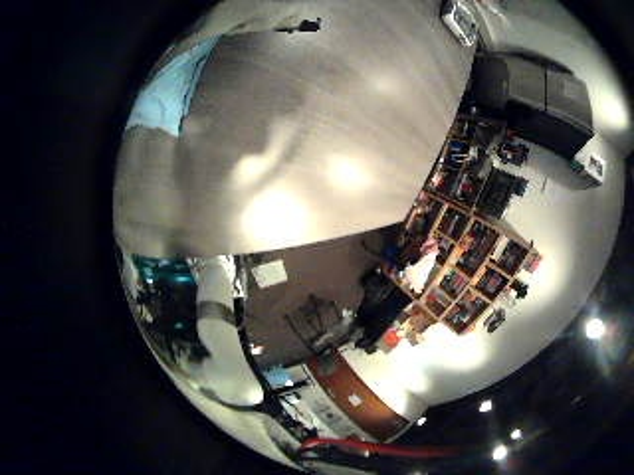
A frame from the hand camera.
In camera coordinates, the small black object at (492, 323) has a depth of 121.4 centimeters.
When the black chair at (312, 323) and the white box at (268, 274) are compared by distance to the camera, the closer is the white box.
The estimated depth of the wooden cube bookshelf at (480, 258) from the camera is 160.4 centimeters.
